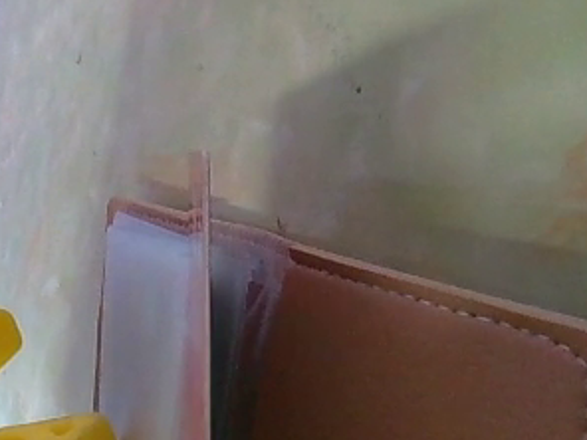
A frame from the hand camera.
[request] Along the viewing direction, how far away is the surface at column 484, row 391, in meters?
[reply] 0.088 m.
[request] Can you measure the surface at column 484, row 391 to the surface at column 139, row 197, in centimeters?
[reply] 14.3 cm.
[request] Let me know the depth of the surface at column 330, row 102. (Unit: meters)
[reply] 0.132 m.
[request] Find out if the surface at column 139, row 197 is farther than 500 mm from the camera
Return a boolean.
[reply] False
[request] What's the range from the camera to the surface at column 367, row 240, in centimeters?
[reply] 11.8 cm.
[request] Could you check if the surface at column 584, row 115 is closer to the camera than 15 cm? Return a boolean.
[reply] True
